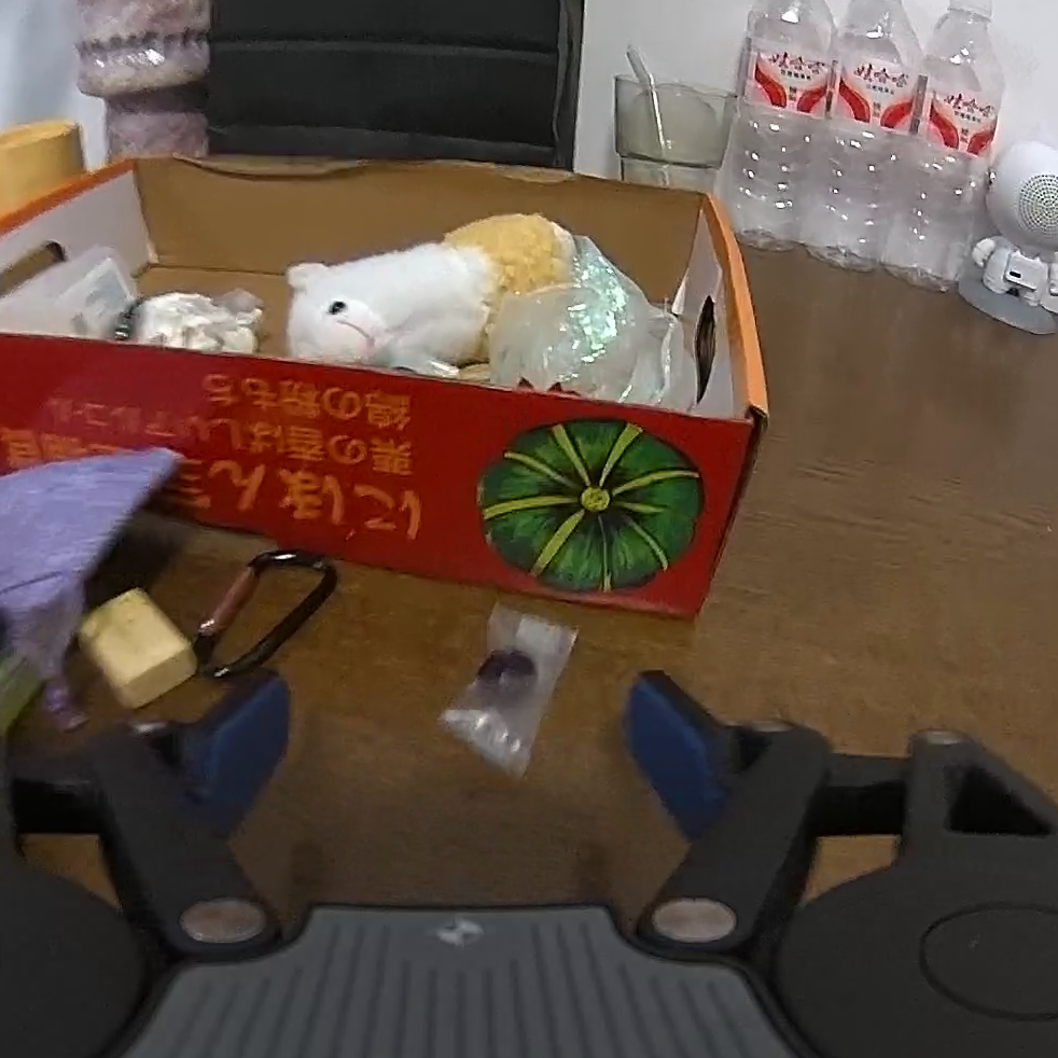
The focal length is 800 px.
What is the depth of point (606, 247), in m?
0.391
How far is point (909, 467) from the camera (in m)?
0.309
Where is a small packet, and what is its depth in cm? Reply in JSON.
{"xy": [499, 713], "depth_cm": 19.5}
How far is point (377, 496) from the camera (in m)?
0.226
